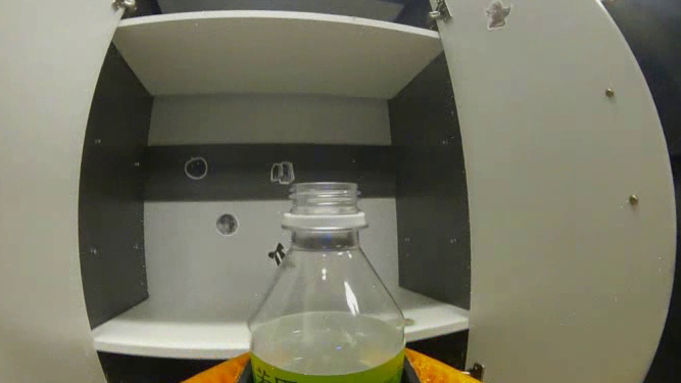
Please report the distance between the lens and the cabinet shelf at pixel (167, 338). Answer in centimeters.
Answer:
I'd estimate 30.9cm.
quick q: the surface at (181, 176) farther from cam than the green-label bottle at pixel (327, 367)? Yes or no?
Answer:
Yes
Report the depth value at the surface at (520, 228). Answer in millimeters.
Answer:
It's about 310mm away.
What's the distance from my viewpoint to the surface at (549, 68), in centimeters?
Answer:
25.0cm, roughly.
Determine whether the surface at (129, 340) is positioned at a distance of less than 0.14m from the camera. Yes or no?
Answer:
No
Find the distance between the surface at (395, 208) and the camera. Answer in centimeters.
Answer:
Roughly 66.6cm from the viewpoint.
